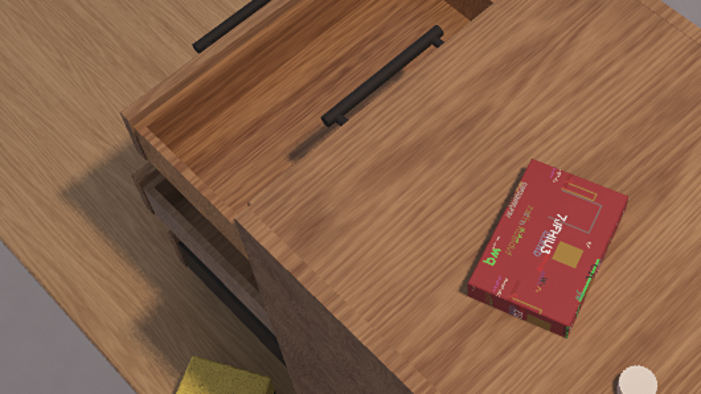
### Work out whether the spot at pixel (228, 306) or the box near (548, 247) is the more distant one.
The spot at pixel (228, 306)

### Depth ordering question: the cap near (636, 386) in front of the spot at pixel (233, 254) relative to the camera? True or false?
True

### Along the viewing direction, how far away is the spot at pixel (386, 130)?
89.1 cm

